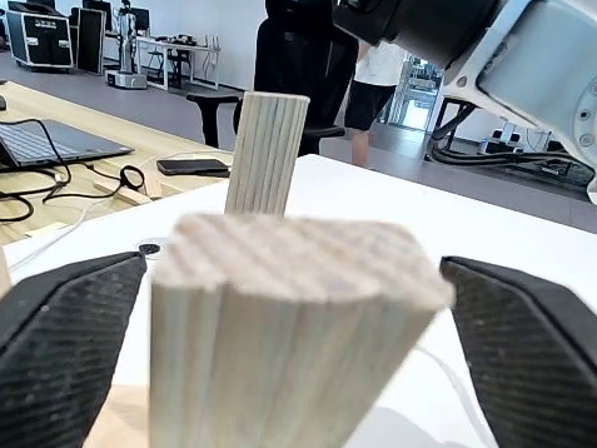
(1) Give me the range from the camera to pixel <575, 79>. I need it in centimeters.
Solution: ~19.1 centimeters.
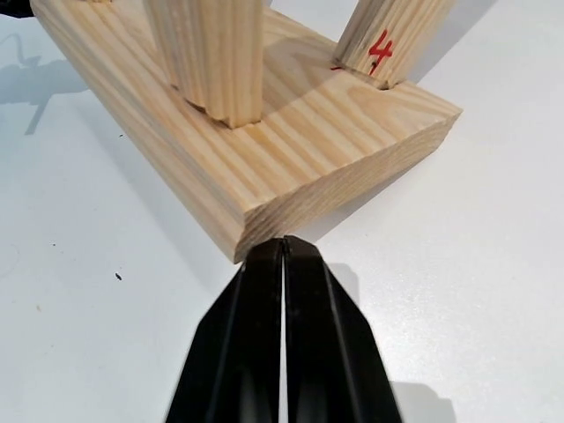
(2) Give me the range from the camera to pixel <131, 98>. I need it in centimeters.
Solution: ~10.2 centimeters.
